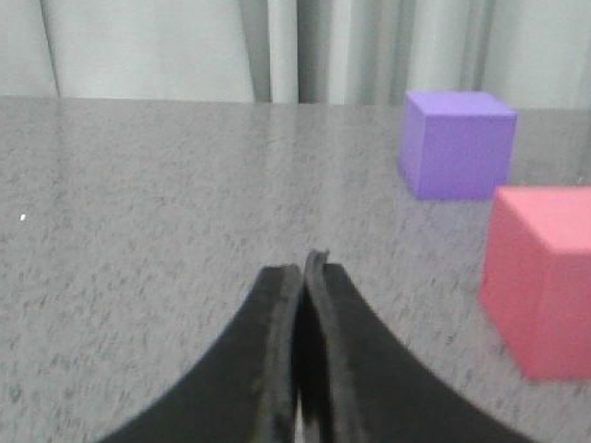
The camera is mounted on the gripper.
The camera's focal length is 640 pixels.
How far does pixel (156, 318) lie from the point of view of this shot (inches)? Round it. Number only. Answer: 12
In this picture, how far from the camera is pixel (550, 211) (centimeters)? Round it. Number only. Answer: 27
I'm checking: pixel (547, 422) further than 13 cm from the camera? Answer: Yes.
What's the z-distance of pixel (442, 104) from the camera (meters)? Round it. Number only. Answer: 0.43
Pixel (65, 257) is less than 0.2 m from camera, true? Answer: No.
